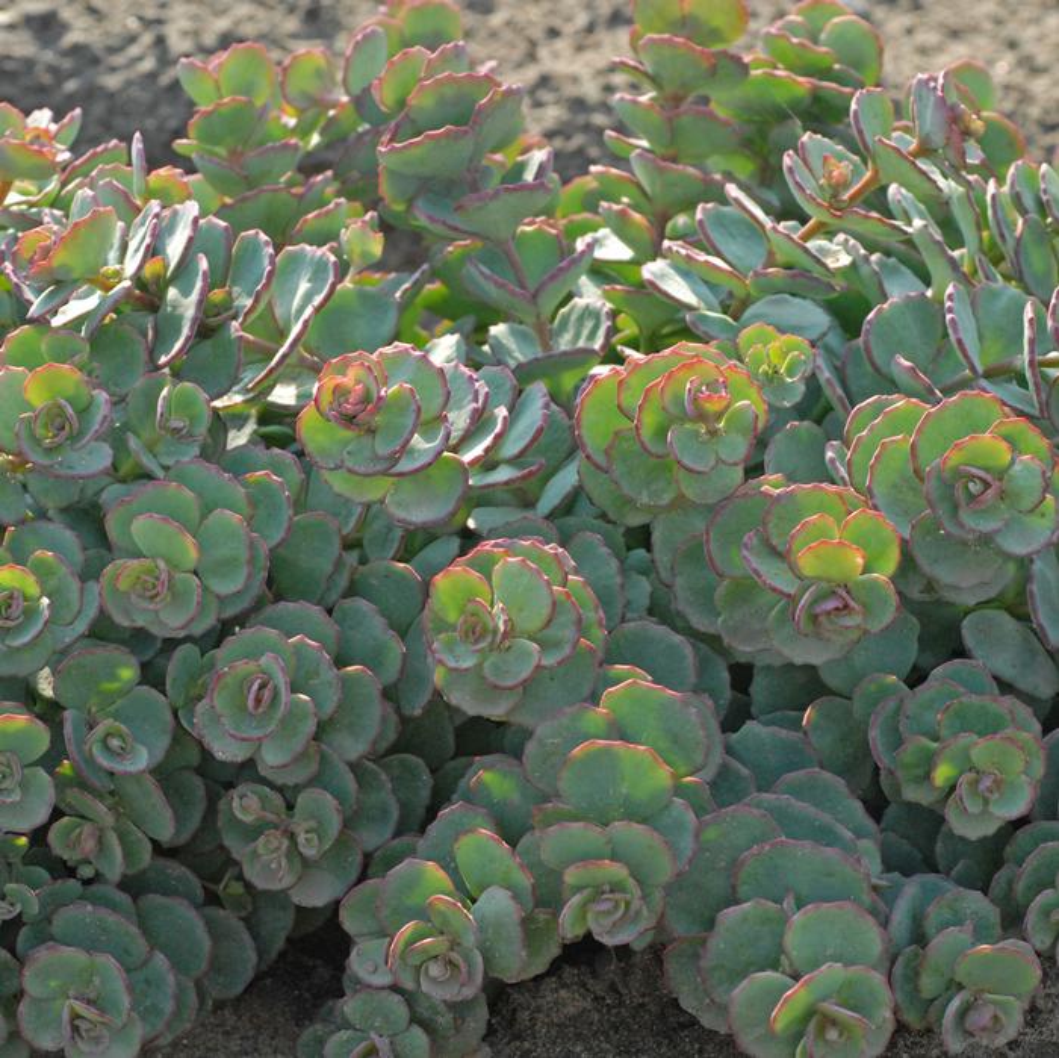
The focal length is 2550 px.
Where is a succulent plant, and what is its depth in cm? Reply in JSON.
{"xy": [802, 571], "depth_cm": 54.7}
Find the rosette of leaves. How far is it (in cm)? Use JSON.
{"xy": [619, 805], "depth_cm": 53.0}
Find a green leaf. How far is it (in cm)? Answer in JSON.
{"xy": [614, 781], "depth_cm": 52.9}
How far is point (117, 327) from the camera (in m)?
0.602
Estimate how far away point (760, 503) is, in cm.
57.1
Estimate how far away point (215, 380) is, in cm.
61.0
